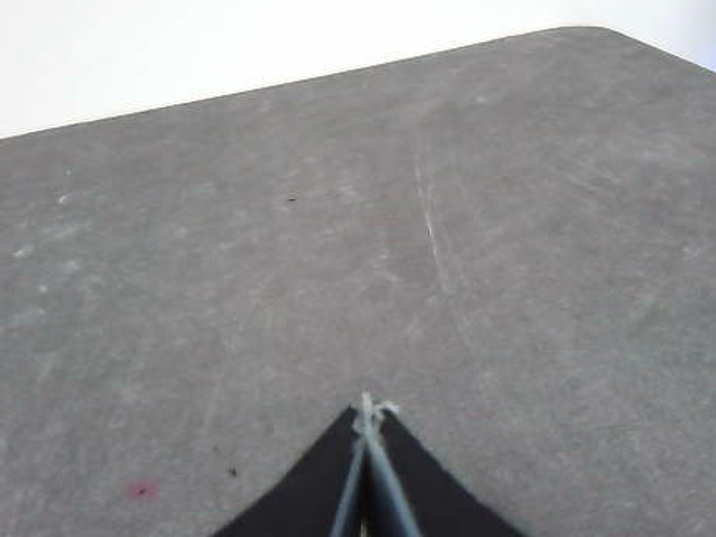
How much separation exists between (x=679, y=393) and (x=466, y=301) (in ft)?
0.37

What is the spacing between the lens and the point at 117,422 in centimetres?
32.2

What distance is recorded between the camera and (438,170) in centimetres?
50.8

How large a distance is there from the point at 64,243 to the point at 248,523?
1.470ft

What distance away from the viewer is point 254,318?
0.38 metres

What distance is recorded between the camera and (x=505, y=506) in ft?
0.83

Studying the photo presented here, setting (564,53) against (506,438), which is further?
(564,53)

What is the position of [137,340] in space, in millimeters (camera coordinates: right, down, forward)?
(-117, 38, 377)

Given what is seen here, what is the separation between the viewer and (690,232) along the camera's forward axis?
393mm

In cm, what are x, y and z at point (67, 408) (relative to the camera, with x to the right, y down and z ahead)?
(-13.7, 6.6, 33.5)

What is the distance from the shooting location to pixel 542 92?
620 mm

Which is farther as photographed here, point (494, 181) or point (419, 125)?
point (419, 125)

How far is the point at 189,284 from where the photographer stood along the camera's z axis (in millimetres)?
418

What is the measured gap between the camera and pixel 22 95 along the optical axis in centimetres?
69.2

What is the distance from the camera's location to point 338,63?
2.410 ft

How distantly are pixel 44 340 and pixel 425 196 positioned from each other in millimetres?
251

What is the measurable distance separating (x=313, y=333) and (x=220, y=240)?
5.18 inches

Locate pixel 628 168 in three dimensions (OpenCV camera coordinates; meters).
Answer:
(0.181, -0.067, 0.470)

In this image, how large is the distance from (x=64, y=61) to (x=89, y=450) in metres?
0.49

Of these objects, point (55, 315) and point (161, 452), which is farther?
point (55, 315)

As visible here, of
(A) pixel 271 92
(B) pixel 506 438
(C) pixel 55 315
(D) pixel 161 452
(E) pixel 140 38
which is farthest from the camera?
(A) pixel 271 92

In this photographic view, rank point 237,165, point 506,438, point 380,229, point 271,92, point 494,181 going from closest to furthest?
point 506,438, point 380,229, point 494,181, point 237,165, point 271,92

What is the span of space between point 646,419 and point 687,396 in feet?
0.07
